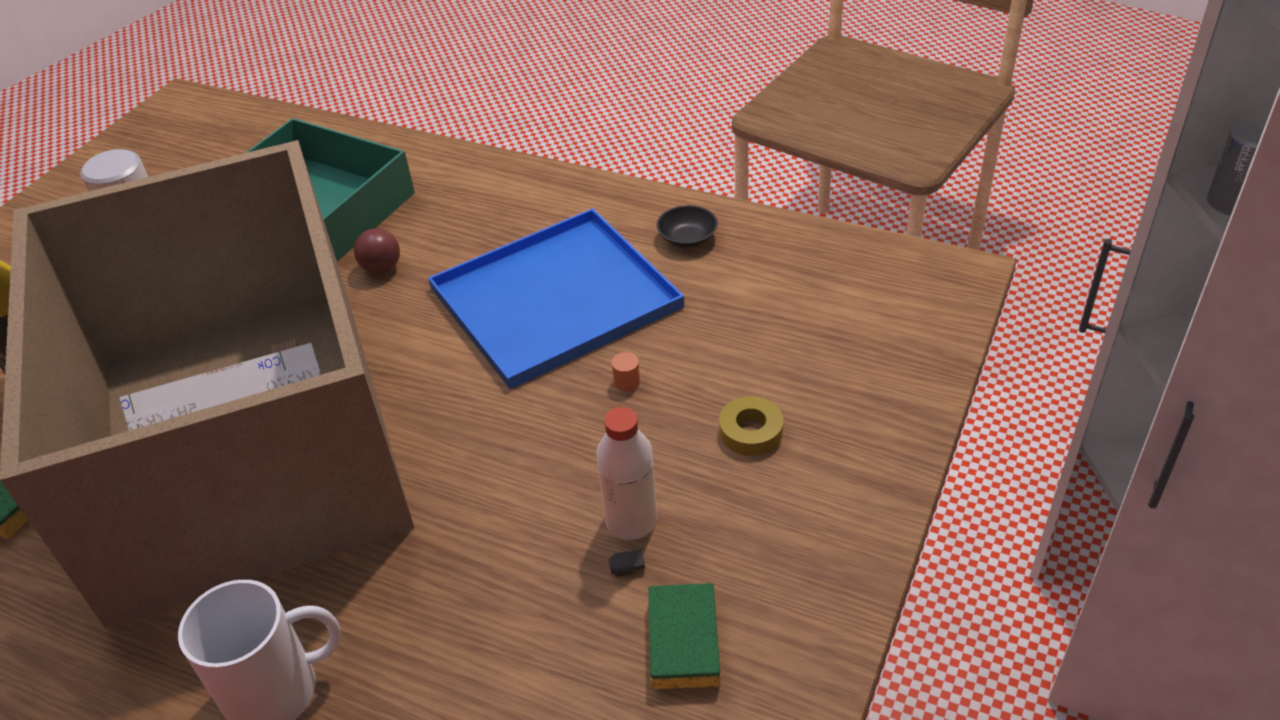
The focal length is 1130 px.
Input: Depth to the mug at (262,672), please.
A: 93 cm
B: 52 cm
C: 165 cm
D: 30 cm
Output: A
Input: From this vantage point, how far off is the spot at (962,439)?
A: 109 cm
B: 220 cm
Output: B
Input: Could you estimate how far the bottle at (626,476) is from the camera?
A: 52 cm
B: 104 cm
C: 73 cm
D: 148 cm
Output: B
